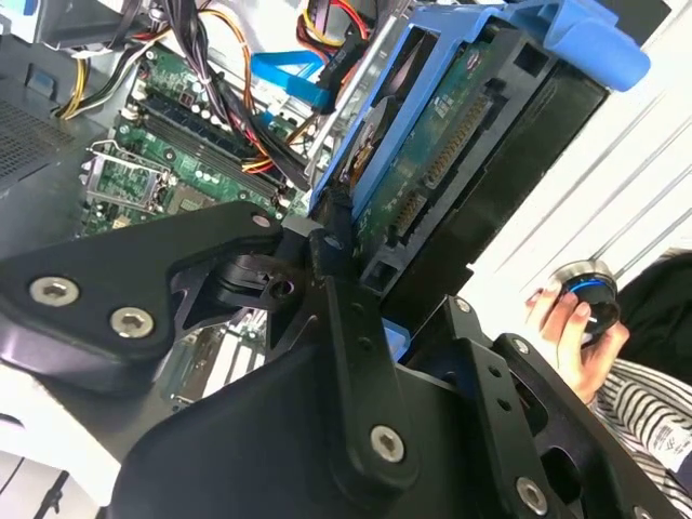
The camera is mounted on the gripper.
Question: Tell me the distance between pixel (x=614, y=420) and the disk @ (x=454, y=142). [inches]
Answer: about 33.9 inches

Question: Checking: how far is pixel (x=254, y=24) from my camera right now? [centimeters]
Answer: about 34.9 centimeters

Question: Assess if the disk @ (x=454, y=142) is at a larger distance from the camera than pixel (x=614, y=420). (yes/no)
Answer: no

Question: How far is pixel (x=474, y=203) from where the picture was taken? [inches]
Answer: about 4.2 inches

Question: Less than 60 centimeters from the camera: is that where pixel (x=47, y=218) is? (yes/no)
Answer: yes

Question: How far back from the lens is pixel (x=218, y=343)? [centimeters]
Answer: about 48.9 centimeters

